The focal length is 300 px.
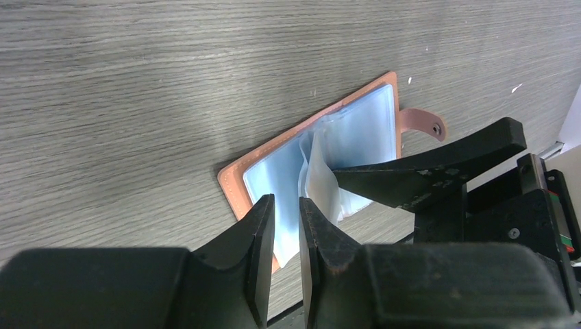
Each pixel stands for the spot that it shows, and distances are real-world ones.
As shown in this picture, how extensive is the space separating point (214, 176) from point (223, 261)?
0.113 metres

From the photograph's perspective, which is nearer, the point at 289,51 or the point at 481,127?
the point at 289,51

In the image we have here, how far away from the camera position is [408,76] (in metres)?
0.246

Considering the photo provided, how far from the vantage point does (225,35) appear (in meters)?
0.151

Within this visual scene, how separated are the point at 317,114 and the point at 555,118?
567mm

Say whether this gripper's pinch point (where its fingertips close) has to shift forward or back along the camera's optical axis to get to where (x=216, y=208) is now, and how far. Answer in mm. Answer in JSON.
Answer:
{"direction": "forward", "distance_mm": 37}

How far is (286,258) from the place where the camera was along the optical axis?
236 millimetres

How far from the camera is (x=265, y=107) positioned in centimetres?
18.0

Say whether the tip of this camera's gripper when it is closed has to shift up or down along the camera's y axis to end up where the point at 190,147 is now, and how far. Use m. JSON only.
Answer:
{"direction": "up", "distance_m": 0.028}

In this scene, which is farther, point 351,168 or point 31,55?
point 351,168

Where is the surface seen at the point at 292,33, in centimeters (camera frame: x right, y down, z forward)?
(0.1, -7.7, 17.2)

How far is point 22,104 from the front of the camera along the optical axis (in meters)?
0.116

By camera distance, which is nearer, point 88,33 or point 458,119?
point 88,33

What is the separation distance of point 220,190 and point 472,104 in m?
0.299

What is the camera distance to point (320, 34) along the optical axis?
18.3 cm

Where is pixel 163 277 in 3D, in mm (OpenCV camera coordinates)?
(-14, 12, 32)

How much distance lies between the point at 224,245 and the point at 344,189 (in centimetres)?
16.6

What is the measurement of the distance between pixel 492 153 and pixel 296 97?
11.9 centimetres

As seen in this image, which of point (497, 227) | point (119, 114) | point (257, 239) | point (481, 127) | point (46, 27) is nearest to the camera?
point (257, 239)

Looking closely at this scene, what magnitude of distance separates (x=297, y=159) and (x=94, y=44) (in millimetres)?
128

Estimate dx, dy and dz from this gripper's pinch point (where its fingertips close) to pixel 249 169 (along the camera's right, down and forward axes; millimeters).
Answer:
(-22, -16, 35)

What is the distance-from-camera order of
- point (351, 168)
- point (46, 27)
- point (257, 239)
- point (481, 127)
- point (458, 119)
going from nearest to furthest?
1. point (257, 239)
2. point (46, 27)
3. point (351, 168)
4. point (458, 119)
5. point (481, 127)

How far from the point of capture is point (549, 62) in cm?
41.2

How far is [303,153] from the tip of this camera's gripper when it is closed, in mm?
62

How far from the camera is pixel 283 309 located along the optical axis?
0.269 m

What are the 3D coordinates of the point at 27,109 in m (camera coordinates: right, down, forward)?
(-0.106, -0.023, 0.118)

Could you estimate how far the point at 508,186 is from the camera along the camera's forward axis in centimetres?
17.9
